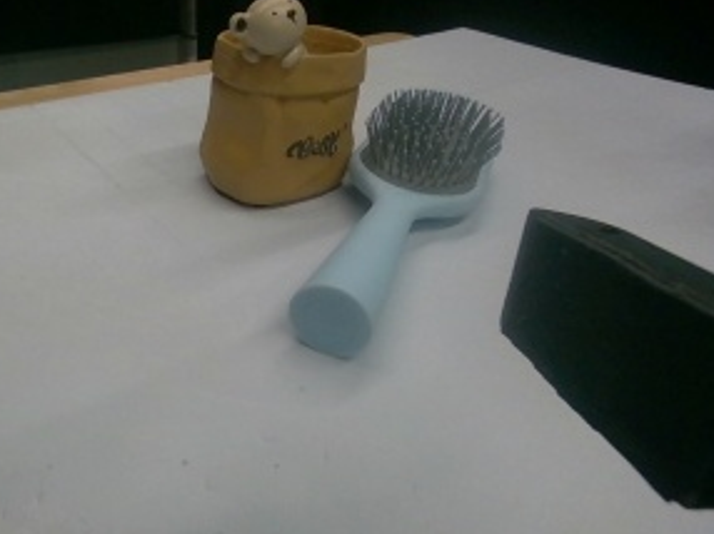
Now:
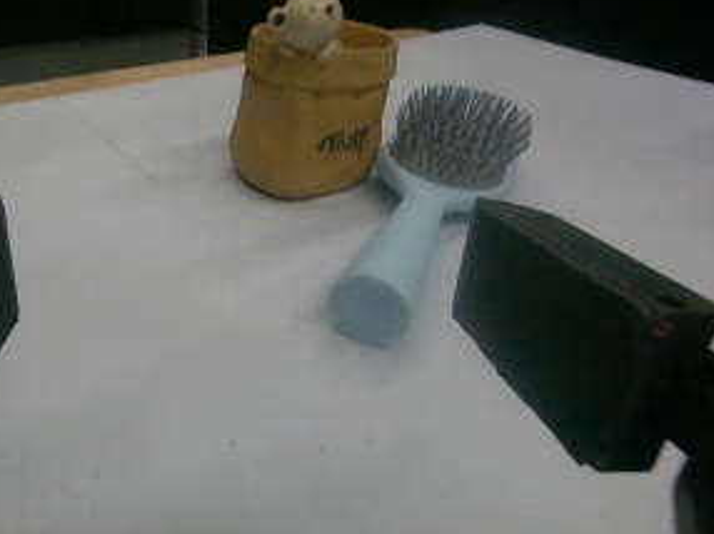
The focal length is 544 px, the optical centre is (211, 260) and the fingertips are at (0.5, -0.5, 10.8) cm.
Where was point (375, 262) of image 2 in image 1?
[337, 271]
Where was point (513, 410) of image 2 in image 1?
[483, 421]
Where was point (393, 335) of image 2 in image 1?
[354, 346]
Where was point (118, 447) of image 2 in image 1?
[65, 469]
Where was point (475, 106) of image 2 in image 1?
[447, 110]
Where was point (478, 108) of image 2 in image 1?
[450, 112]
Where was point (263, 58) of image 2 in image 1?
[228, 64]
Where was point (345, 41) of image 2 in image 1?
[311, 46]
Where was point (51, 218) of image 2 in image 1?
[14, 229]
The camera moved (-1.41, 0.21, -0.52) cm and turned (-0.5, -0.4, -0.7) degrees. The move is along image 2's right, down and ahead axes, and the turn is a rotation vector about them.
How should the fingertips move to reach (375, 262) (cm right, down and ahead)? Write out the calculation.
In image 1: (337, 271)
Lens distortion: small
Corrected for the turn = (337, 271) rotated by (0.5, 0.4, 0.7) degrees = (341, 268)
Disparity in x = 341 - 375 = -34 px
Pixels from centre = 341 - 211 = 130 px
Depth = (focal length * move right - pixels from centre * move ahead) / disparity = (544 * (-1.41) - 130 * (-0.52)) / (-34) = (-767.04 - (-67.6)) / (-34) = -699.44 / (-34) = 20.6 cm
Right of the camera = (x - centre x) * depth / focal length = (375 - 211) * 20.6 / 544 = 6.2 cm
Down from the camera = (y - centre y) * depth / focal length = (262 - 260) * 20.6 / 544 = 0.1 cm
From the fingertips = (right, down, depth) - fingertips = (6.2, 0.1, 20.6) - (0.5, -0.5, 10.8) = (5.7, 0.6, 9.8) cm
Between the fingers? no
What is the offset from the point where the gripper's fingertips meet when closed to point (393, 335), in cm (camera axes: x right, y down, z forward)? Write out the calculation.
In image 1: (354, 346)
Lens distortion: small
Corrected for the turn = (354, 346) rotated by (0.5, 0.4, 0.7) degrees = (357, 343)
Disparity in x = 357 - 393 = -36 px
Pixels from centre = 357 - 211 = 146 px
Depth = (focal length * move right - pixels from centre * move ahead) / disparity = (544 * (-1.41) - 146 * (-0.52)) / (-36) = (-767.04 - (-75.92)) / (-36) = -691.12 / (-36) = 19.2 cm
Right of the camera = (x - centre x) * depth / focal length = (393 - 211) * 19.2 / 544 = 6.4 cm
Down from the camera = (y - centre y) * depth / focal length = (335 - 260) * 19.2 / 544 = 2.6 cm
From the fingertips = (right, down, depth) - fingertips = (6.4, 2.6, 19.2) - (0.5, -0.5, 10.8) = (5.9, 3.1, 8.4) cm
Between the fingers? no
